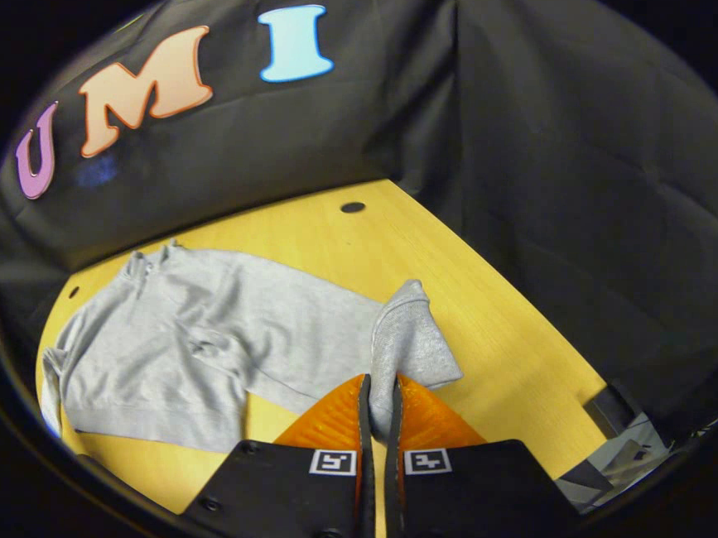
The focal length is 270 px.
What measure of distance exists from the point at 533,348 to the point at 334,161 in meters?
0.70

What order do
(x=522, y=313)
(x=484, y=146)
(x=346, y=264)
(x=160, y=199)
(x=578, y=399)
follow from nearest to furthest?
(x=578, y=399) < (x=522, y=313) < (x=346, y=264) < (x=160, y=199) < (x=484, y=146)

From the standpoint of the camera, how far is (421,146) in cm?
79.4

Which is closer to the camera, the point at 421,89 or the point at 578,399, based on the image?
the point at 578,399

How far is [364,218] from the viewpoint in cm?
58.1

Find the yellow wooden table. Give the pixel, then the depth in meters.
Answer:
[498, 350], 0.285 meters

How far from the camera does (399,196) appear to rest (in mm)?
678

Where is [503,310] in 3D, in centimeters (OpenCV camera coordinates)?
(20.3, 6.9, 33.5)

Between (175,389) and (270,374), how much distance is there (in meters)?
0.13

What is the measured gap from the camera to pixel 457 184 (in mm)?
942

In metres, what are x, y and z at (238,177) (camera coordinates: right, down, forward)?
(-0.327, -0.274, 0.626)

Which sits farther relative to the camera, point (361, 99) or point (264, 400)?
point (361, 99)

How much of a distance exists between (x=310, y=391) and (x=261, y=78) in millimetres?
776

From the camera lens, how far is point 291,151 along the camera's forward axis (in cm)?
64.1

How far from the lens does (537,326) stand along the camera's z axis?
11.91 inches

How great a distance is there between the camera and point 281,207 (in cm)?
67.8

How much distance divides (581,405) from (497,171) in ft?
2.74

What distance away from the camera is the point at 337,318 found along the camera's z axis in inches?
13.68
